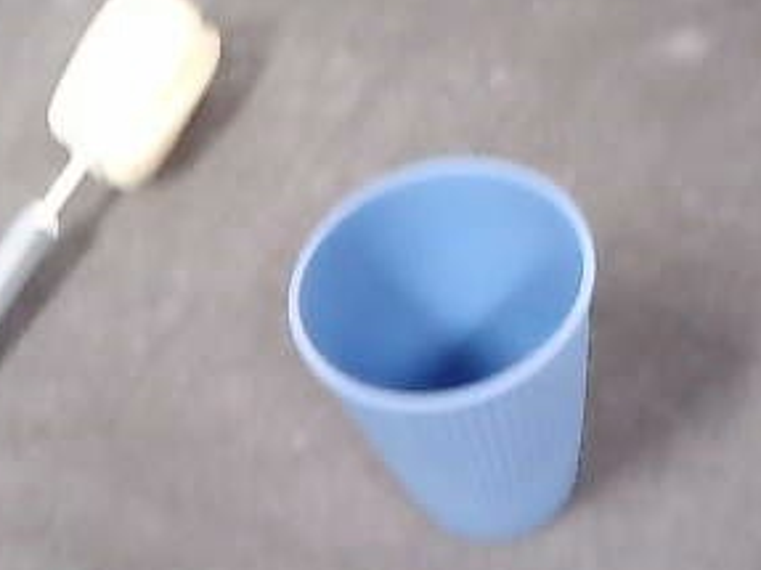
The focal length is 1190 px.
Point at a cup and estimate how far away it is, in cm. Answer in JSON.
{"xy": [444, 287], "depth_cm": 36.9}
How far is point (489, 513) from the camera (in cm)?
36.7
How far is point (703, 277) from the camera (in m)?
0.42
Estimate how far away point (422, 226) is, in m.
0.34
